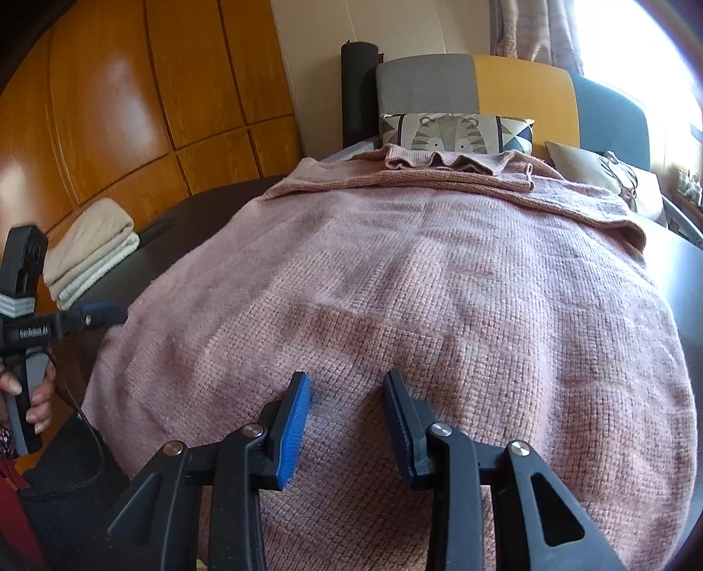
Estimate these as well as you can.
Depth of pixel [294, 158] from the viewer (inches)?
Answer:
Somewhere near 50.9in.
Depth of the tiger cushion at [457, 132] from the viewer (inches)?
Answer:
Somewhere near 26.5in.
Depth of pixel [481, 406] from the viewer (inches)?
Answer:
Somewhere near 3.9in.
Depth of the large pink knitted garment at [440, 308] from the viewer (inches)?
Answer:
Somewhere near 5.6in.
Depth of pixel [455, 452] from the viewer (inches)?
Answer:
Somewhere near 2.6in.
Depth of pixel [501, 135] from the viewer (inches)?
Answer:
Somewhere near 24.1in.
